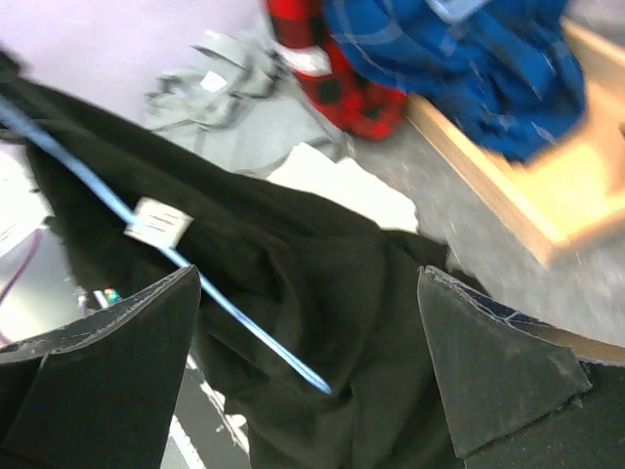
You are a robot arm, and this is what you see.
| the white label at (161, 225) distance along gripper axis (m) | 0.095 |
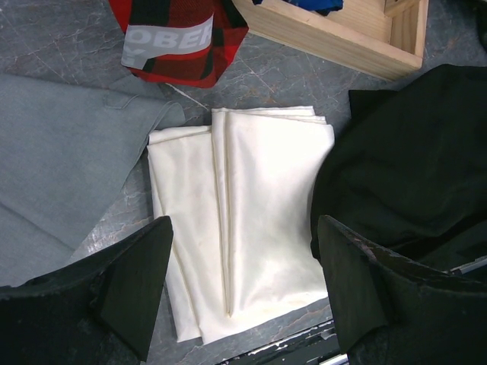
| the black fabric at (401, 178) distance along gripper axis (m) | 0.157 |
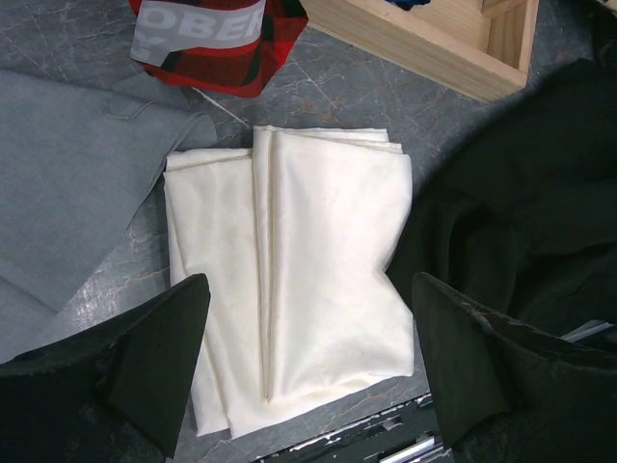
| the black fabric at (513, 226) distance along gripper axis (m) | 0.173 |
